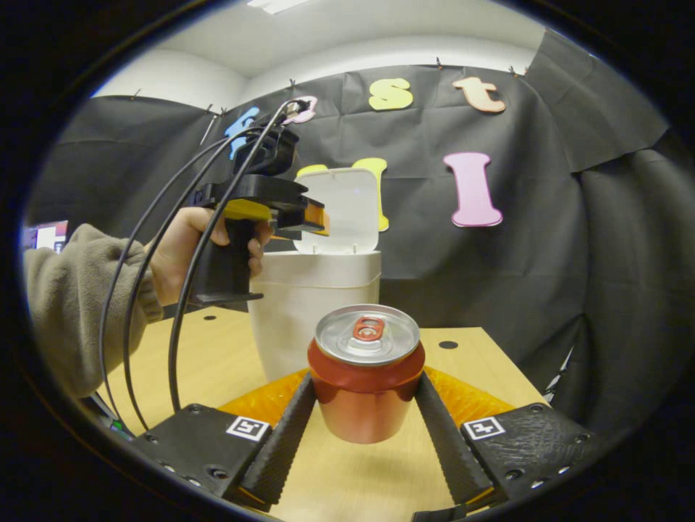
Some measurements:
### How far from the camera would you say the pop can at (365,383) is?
About 9.5 cm.

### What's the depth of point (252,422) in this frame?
About 6.3 cm.

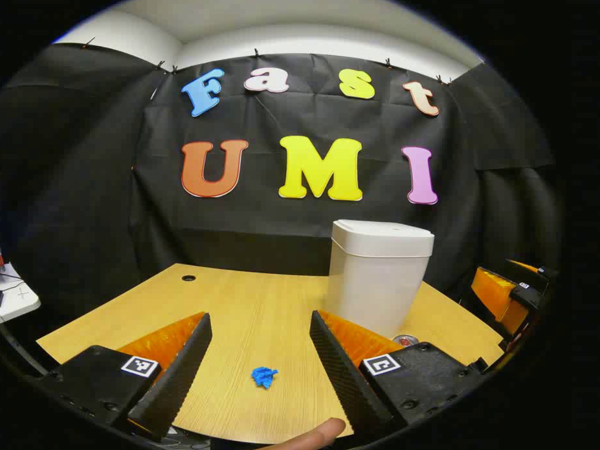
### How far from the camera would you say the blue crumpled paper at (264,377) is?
About 24.6 cm.

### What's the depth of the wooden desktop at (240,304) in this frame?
About 49.7 cm.

